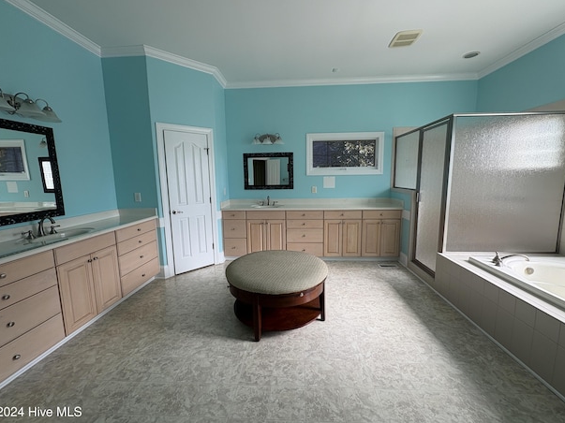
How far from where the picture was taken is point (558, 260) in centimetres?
211

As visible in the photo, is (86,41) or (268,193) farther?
(268,193)

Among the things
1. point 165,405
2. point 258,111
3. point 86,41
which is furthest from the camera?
point 258,111

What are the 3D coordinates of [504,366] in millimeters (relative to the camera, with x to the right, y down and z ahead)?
(1541, 1074, 1560)

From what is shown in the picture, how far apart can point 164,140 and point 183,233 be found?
4.04 ft

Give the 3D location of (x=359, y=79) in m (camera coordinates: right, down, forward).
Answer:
(1.22, -2.10, 3.52)

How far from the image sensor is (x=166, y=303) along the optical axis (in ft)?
8.13

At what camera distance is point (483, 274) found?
77.0 inches

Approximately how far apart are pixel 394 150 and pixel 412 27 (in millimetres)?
1740

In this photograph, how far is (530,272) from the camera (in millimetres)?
2144

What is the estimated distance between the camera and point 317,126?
372 centimetres

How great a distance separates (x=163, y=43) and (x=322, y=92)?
2.28 metres

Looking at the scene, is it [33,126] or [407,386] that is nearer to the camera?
[407,386]

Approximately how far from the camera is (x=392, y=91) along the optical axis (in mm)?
3557

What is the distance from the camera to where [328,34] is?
2404 mm

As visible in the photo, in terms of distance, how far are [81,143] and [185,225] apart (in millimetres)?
1434

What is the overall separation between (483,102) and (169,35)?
14.4 ft

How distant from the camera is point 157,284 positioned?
294cm

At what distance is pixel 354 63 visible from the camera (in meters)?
3.05

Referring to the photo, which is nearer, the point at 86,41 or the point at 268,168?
the point at 86,41

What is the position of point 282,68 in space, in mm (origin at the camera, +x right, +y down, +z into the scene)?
(3, -2063, 3216)

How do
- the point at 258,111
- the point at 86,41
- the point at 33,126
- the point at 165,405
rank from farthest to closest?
the point at 258,111
the point at 86,41
the point at 33,126
the point at 165,405

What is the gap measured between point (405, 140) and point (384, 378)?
125 inches
